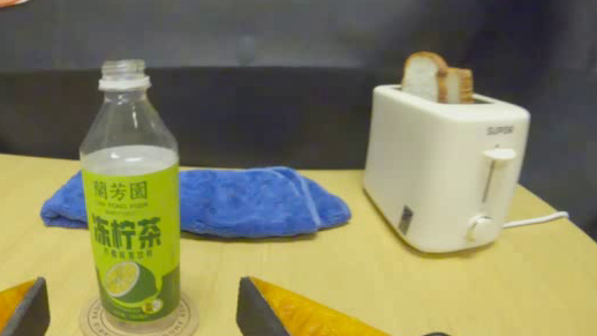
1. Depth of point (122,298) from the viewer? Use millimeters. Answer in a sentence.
Looking through the camera, point (122,298) is about 217 mm away.
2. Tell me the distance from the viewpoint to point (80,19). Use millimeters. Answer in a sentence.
The picture puts point (80,19) at a depth of 505 mm.
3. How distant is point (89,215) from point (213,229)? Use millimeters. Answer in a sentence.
Taking depth into account, point (213,229) and point (89,215) are 206 mm apart.
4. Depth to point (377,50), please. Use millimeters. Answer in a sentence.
The depth of point (377,50) is 515 mm.
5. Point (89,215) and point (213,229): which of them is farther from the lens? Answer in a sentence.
Of point (89,215) and point (213,229), the one with the larger depth is point (213,229).
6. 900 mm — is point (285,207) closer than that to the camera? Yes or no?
yes
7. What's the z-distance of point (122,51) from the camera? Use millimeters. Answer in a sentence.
The scene depth at point (122,51) is 521 mm.
